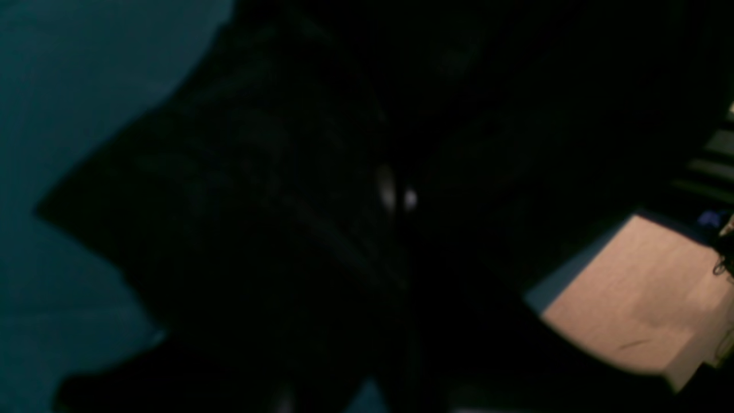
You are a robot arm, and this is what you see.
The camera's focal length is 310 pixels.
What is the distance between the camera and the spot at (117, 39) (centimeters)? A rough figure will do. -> 12 cm
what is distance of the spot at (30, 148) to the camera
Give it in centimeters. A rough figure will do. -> 13 cm
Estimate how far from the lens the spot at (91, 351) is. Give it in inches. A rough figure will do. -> 6 in
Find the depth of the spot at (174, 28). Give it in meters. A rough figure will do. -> 0.12 m
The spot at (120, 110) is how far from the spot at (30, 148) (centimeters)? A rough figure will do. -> 4 cm
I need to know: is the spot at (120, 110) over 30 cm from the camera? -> No
